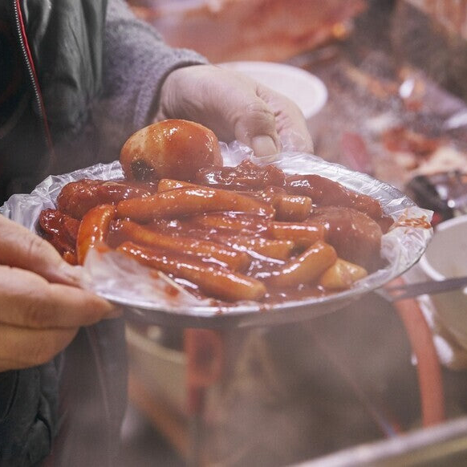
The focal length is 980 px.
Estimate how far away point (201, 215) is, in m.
0.598
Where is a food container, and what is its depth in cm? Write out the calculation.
Location: (200, 313)
Opposite edges: (4, 213), (424, 245)
Size in pixels = sqrt((424 - 4)^2 + (245 - 213)^2) = 421 px
Actual size ≈ 23.6 cm
Depth = focal length * actual size / size in pixels = 980 * 23.6 / 421 = 54.9 cm
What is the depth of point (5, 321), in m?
0.507
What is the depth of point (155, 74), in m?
0.743
